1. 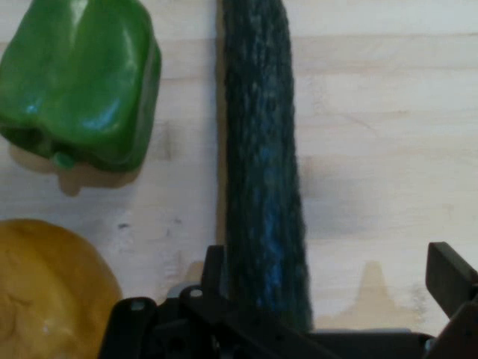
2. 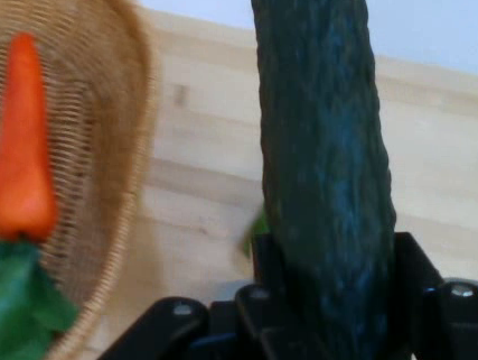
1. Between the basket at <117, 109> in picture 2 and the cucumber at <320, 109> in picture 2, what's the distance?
Roughly 14in
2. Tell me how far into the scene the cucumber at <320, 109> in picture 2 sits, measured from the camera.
Roughly 6in
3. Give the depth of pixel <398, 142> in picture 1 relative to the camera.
Roughly 10in
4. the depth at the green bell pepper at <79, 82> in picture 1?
Roughly 7in
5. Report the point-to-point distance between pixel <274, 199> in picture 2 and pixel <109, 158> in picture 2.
Roughly 13in
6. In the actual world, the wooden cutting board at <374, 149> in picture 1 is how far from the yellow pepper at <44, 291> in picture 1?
Roughly 7in
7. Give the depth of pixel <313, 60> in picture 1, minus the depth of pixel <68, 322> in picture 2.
-5in
